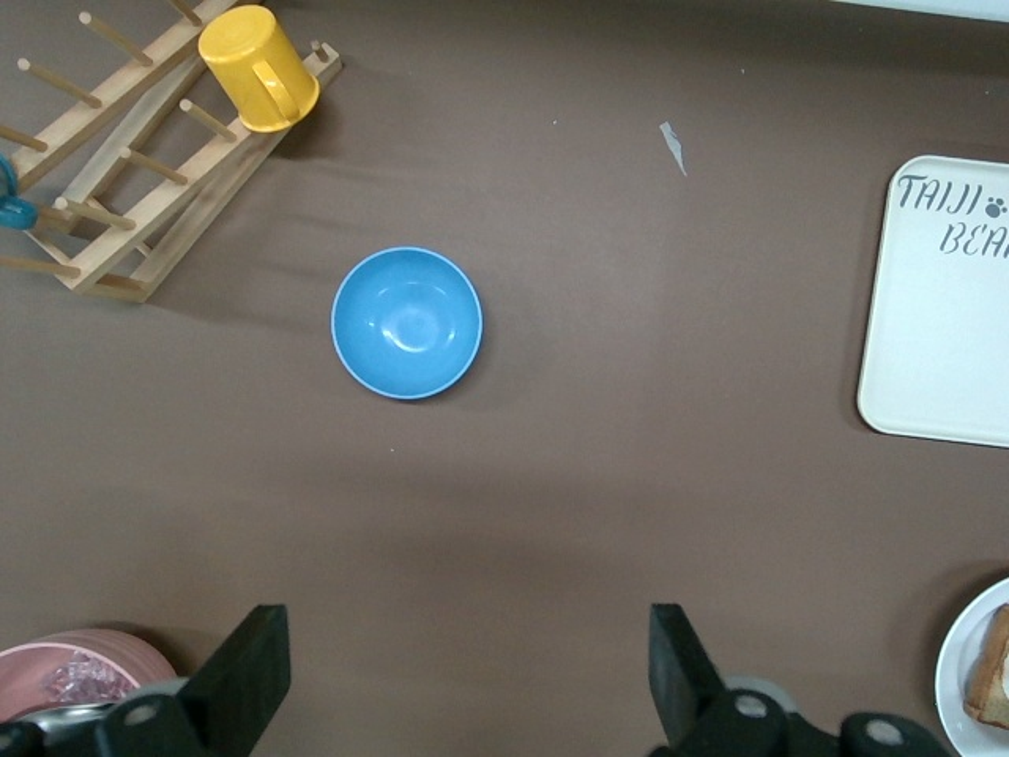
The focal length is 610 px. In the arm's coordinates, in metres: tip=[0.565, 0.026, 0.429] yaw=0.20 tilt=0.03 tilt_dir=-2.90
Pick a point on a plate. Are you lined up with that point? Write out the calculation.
Plate: at (407, 316)
Spot straight below the gripper: (512, 410)
Offset right in the picture: about -0.097 m
Offset up in the picture: about 0.092 m
Picture right, in the arm's axes = (cos(yaw), sin(yaw)) = (cos(0.20), sin(0.20)) = (0.980, 0.199)
Picture up, in the arm's axes = (-sin(yaw), cos(yaw)) = (-0.199, 0.980)
Move = offset right * picture right + offset up * picture up = -0.097 * (0.980, 0.199) + 0.092 * (-0.199, 0.980) = (-0.113, 0.071) m
Goal = tip + move = (0.565, 0.026) + (-0.113, 0.071) = (0.452, 0.097) m
Length of the move = sqrt((-0.113)^2 + 0.071^2) = 0.133 m
Lined up (within 0.02 m)? 0.133 >= 0.02, so no
